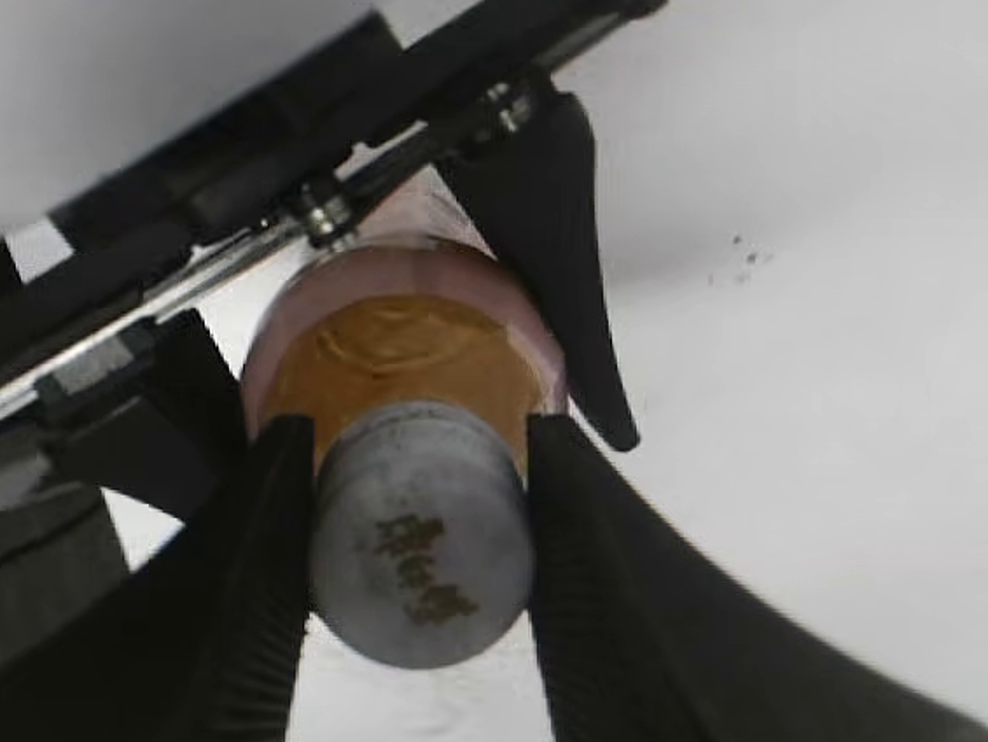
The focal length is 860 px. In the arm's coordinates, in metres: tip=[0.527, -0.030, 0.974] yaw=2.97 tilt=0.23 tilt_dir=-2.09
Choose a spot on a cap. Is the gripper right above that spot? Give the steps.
Cap: pixel (415, 562)
Going straight down, the gripper lands at: (423, 483)
Gap right in the image ~ -0.003 m
Gap up in the image ~ 0.001 m
Image right, in the arm's axes = (cos(yaw), sin(yaw)) = (cos(2.97), sin(2.97)) = (-0.985, 0.171)
Image up, in the arm's axes = (-sin(yaw), cos(yaw)) = (-0.171, -0.985)
Move = gap right * image right + gap up * image up = -0.003 * (-0.985, 0.171) + 0.001 * (-0.171, -0.985) = (0.003, -0.001) m
New position = tip + move = (0.527, -0.030) + (0.003, -0.001) = (0.530, -0.031) m
Length of the move = sqrt(0.003**2 + (-0.001)**2) = 0.003 m
Lined up (within 0.02 m)? 0.003 < 0.02, so yes
